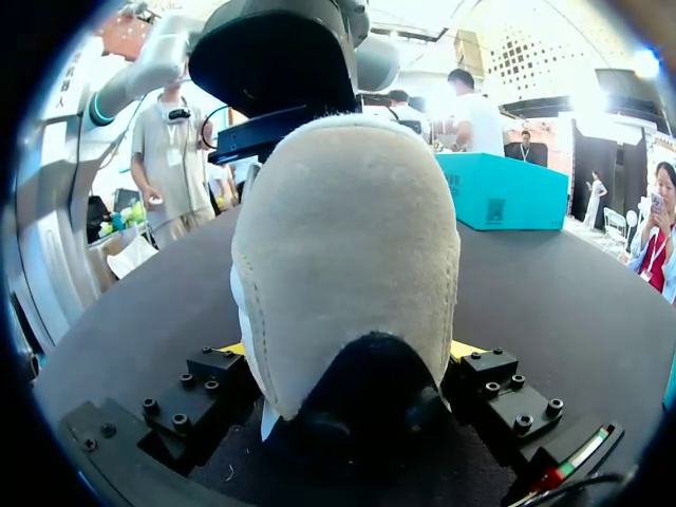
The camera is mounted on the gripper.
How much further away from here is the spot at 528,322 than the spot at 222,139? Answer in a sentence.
The gap is 30 mm.
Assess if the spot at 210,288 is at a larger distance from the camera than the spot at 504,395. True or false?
true
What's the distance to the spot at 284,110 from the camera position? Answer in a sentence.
The camera is 100 mm from the spot at 284,110.
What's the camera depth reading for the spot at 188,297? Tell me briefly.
Maybe 192 mm.
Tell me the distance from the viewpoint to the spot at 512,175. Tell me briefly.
Depth: 310 mm.
